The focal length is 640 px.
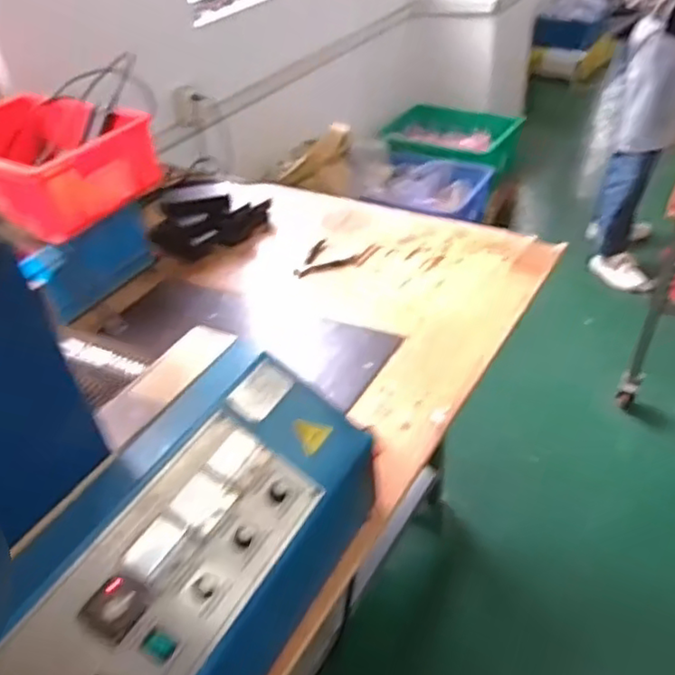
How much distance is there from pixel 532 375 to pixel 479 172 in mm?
815

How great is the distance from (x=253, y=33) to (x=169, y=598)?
1994 mm

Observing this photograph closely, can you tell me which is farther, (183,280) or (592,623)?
(592,623)

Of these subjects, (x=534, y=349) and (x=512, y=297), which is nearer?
(x=512, y=297)

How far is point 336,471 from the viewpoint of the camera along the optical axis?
0.76 meters

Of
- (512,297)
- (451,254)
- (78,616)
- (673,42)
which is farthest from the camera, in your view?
(673,42)

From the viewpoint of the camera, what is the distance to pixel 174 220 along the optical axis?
143.1cm

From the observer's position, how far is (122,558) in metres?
0.60

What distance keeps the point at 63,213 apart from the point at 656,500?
192.5cm

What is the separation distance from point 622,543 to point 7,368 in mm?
2063

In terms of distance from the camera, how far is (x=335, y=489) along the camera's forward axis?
2.449 feet

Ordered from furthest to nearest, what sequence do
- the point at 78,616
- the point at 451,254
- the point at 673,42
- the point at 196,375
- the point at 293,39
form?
the point at 293,39 > the point at 673,42 > the point at 451,254 > the point at 196,375 > the point at 78,616

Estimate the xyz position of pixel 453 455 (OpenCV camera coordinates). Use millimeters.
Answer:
(480, 495, 2609)

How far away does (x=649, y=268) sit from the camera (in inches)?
94.13

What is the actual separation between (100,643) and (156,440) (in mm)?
222

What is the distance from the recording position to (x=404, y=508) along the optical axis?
1.44 metres

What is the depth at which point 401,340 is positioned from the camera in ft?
3.88

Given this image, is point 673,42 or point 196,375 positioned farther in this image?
point 673,42

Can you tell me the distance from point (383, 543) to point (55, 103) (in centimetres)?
113.9

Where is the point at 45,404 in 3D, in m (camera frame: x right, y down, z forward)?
(-0.276, 0.066, 0.602)

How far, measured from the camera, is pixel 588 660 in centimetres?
203.1

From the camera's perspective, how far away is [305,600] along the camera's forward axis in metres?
0.75

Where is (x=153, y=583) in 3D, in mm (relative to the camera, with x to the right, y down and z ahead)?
(-178, 238, 594)
